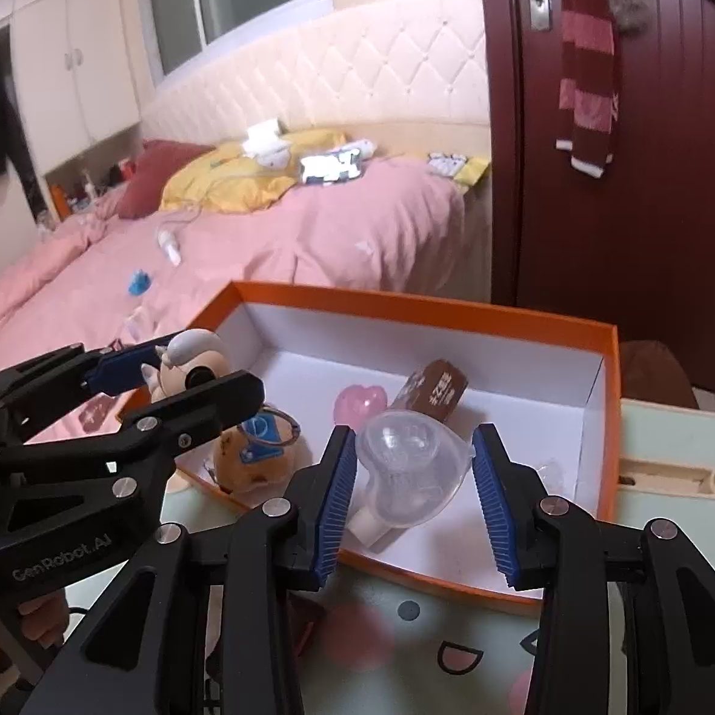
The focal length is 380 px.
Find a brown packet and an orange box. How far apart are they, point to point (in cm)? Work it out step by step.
Brown packet: pixel (431, 391), depth ≈ 18.7 cm
Orange box: pixel (611, 412), depth ≈ 13.8 cm
Difference in the image plane ≈ 7.3 cm
Depth difference = 18.7 − 13.8 = 4.9 cm
Distance = √(difference in the image plane² + depth difference²) = √(7.3² + 4.9²) = 8.8 cm
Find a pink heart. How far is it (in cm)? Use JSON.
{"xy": [359, 402], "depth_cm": 20.7}
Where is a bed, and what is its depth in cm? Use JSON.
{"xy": [304, 242], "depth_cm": 57.3}
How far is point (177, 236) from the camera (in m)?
0.76
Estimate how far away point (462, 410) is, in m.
0.22
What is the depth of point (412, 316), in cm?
20.2
